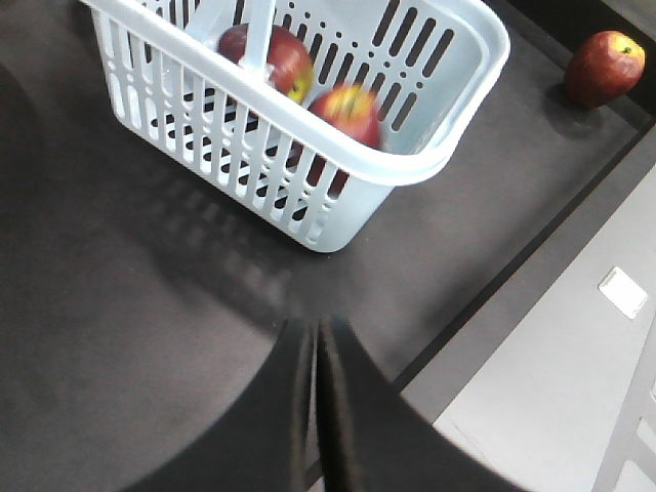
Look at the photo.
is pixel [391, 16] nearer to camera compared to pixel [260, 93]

no

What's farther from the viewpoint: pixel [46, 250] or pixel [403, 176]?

pixel [46, 250]

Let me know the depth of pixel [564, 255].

38.5 centimeters

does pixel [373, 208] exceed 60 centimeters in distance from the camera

no

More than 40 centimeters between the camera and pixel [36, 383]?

no

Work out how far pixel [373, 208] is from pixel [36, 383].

23.0 centimeters

